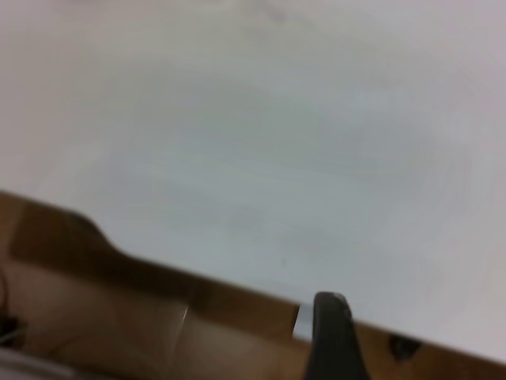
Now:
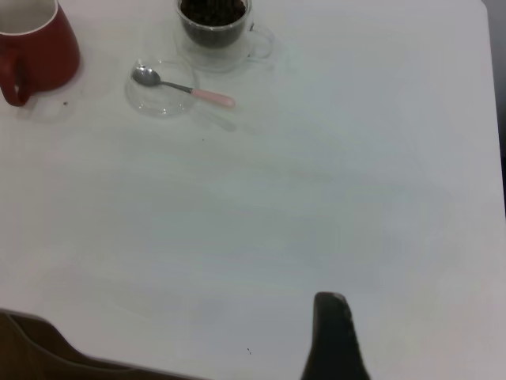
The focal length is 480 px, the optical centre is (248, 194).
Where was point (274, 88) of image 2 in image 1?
out of view
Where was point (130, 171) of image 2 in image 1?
[168, 67]
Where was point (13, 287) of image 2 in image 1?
[52, 182]
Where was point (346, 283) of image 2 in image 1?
[388, 200]
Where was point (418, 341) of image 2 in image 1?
[457, 263]
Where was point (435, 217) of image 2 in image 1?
[494, 134]
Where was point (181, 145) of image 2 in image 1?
[222, 39]
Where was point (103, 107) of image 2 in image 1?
out of view
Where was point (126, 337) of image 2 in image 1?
[163, 238]
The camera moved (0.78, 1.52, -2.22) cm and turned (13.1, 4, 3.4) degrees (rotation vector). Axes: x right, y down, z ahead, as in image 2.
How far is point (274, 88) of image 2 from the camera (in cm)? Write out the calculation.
In image 1: out of view, so can't triangulate
Estimated depth ≈ 58.6 cm
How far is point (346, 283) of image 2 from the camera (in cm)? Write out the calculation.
In image 1: (388, 200)
Lens distortion: small
Corrected for the turn = (388, 200) rotated by (-13.1, -4, -3.4) degrees = (359, 303)
Parallax in y = 303 - 283 = 20 px
Pixels from centre = 303 - 194 = 109 px
Depth = (focal length · move down - pixels from centre · move ahead) / parallax = (480 · 1.52 - 109 · (-2.22)) / 20 = (729.6 - (-241.98)) / 20 = 971.58 / 20 = 48.6 cm
